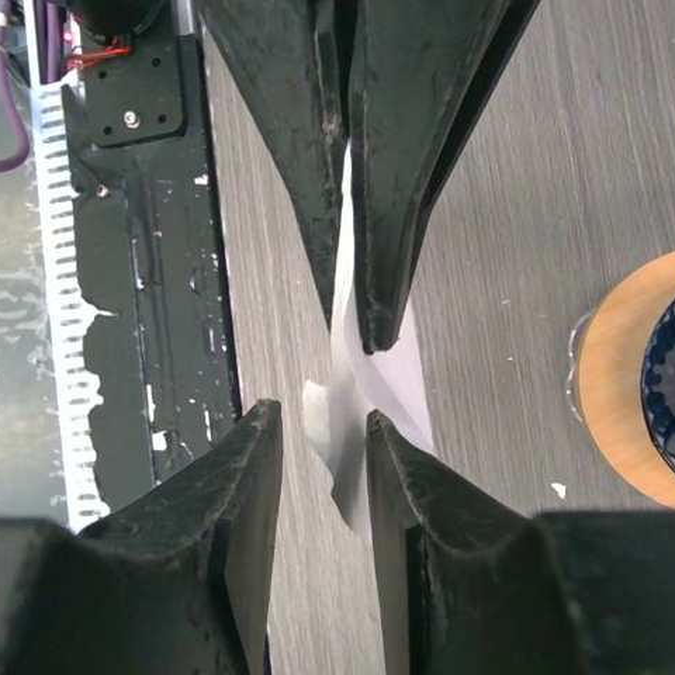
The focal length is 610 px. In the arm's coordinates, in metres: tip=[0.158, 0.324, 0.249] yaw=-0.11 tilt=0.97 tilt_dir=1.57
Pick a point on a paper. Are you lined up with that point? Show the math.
Paper: pixel (377, 383)
Going straight down, the gripper lands at: (389, 404)
Error right in the image ~ 0.016 m
Error up in the image ~ 0.009 m
Image right, in the arm's axes = (cos(yaw), sin(yaw)) = (cos(-0.11), sin(-0.11)) = (0.994, -0.110)
Image up, in the arm's axes = (-sin(yaw), cos(yaw)) = (0.110, 0.994)
Move = error right * image right + error up * image up = 0.016 * (0.994, -0.110) + 0.009 * (0.110, 0.994) = (0.017, 0.007) m
New position = tip + move = (0.158, 0.324) + (0.017, 0.007) = (0.175, 0.331) m
Distance to move = sqrt(0.017**2 + 0.007**2) = 0.018 m
Lined up (within 0.02 m)? 0.018 < 0.02, so yes
